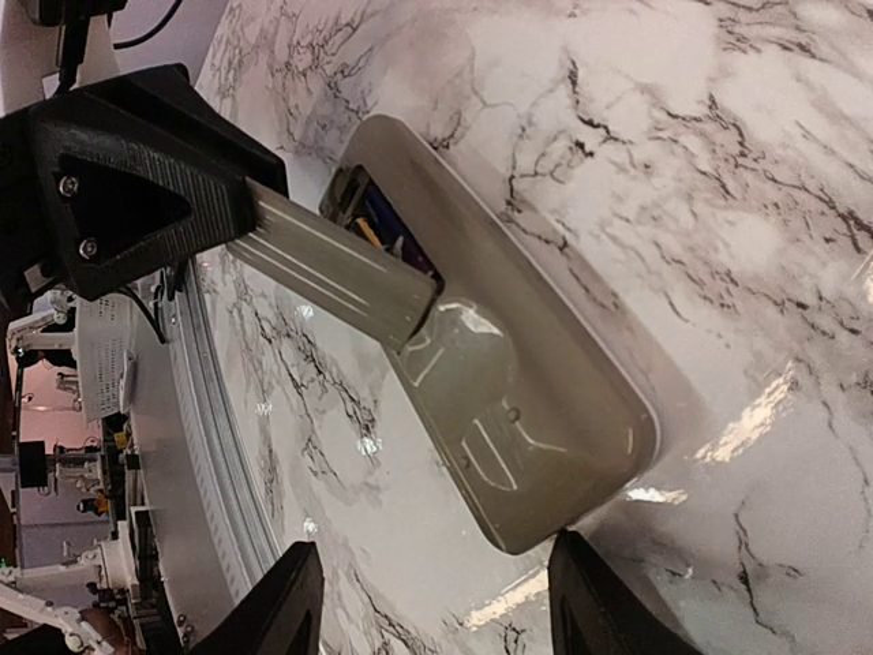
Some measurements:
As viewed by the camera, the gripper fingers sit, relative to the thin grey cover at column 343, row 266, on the right.
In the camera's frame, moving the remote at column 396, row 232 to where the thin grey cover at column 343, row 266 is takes 1.2 cm to the left, 1.1 cm down and 1.4 cm back.
